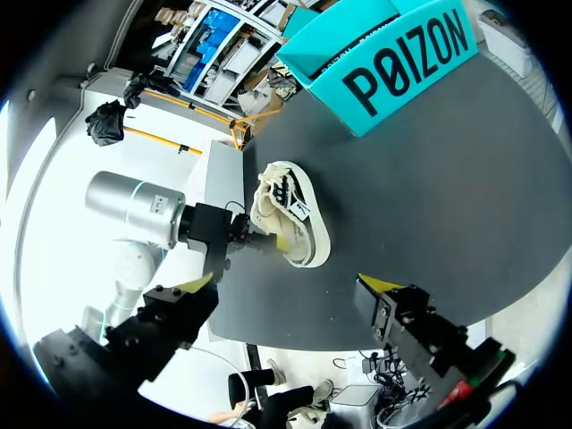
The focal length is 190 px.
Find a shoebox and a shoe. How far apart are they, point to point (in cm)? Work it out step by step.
Shoebox: at (338, 63), depth ≈ 19.1 cm
Shoe: at (284, 210), depth ≈ 32.4 cm
Gap across the image ≈ 21.6 cm
Depth gap = 32.4 - 19.1 = 13.3 cm
Straight-line distance = √(gap across the image² + depth gap²) = √(21.6² + 13.3²) = 25.4 cm
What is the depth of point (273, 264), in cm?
43.6
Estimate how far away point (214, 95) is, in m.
1.853
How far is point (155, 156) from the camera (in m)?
1.614
